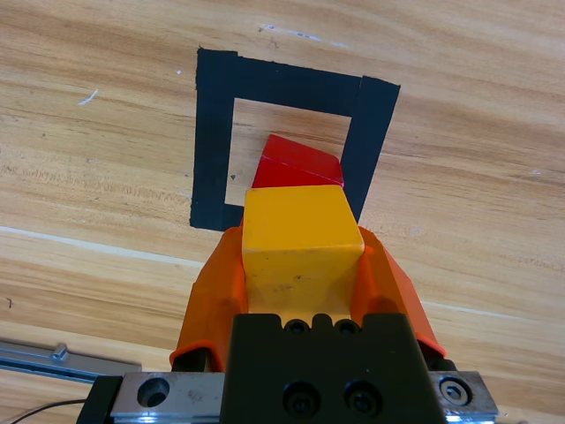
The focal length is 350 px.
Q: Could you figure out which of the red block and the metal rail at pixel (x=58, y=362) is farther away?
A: the metal rail
